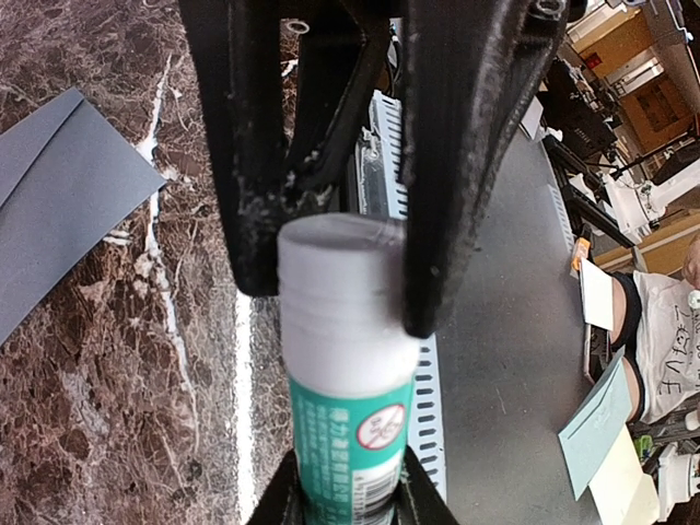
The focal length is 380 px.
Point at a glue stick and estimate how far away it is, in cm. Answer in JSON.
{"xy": [351, 356], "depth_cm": 5.1}
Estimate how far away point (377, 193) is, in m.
0.318
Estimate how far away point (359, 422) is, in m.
0.058
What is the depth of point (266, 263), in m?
0.058
